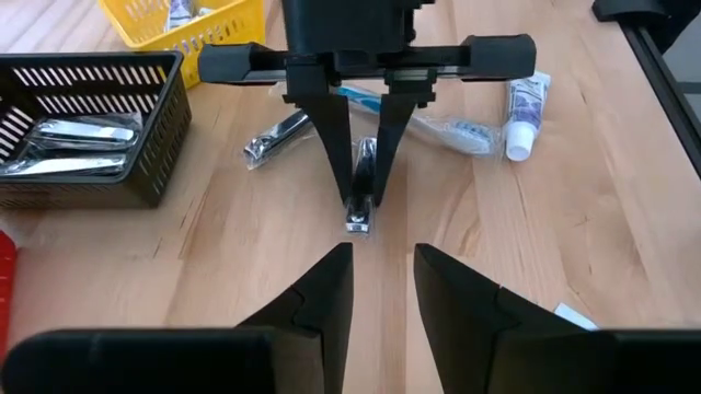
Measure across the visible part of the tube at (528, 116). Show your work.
True span ≈ 2.2 cm
Edge pixels: (509, 112), (541, 119)
Span in pixels = sqrt((541 - 509)^2 + (119 - 112)^2) = 33 px
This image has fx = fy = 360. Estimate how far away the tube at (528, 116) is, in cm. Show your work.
Depth = focal length * true span / span in pixels = 360 * 2.2 / 33 = 24.0 cm
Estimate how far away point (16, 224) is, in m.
0.24
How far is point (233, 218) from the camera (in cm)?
23.3
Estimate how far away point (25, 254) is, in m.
0.23
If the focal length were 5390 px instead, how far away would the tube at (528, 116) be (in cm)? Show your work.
Depth = focal length * true span / span in pixels = 5390 * 2.2 / 33 = 359.3 cm
